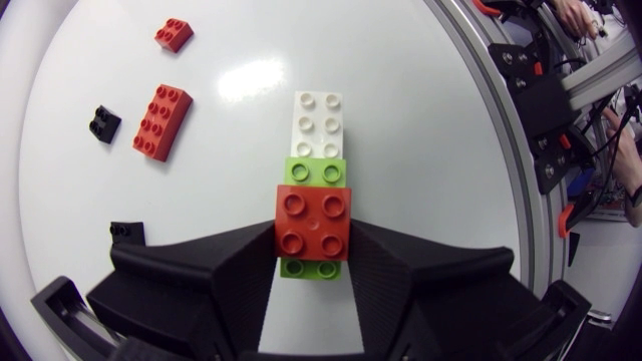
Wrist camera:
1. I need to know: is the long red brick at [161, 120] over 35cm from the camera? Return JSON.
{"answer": false}
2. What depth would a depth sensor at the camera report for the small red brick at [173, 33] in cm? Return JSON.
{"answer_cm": 17.7}
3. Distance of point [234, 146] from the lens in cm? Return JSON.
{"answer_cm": 17.6}
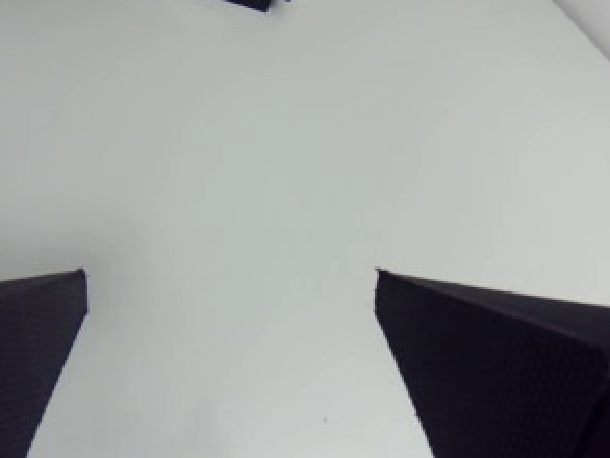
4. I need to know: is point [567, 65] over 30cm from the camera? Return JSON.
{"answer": true}
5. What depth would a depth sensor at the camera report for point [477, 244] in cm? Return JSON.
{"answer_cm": 33.6}
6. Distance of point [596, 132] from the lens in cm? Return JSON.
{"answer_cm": 47.2}
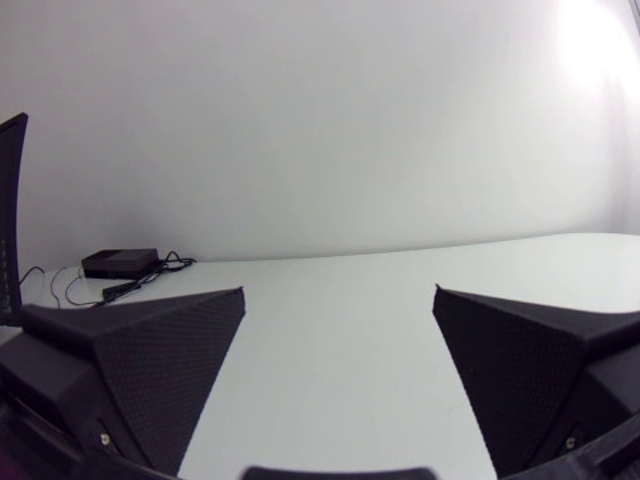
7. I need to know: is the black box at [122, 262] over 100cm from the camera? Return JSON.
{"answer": false}
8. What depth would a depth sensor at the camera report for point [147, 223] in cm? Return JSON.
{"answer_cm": 80.0}
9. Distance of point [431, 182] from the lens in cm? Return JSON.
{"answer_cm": 74.4}
